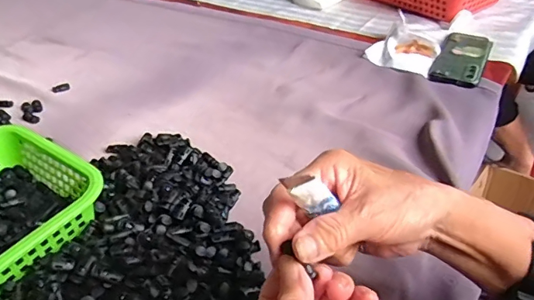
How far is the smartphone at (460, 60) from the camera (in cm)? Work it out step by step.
Edges: (468, 34), (451, 84)
Real size across the view ≈ 8.9 cm
Size in the image = √((468 - 451)² + (84 - 34)²) = 53 px
Focal length ≈ 450 px
Distance from the camera = focal length × real size / size in the image = 450 × 8.9 / 53 = 75.6 cm
